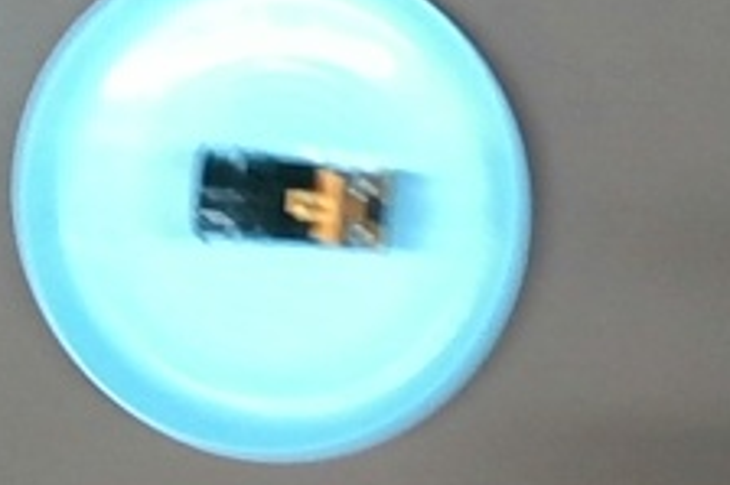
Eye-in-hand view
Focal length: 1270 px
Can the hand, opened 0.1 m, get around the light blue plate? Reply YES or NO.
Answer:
NO
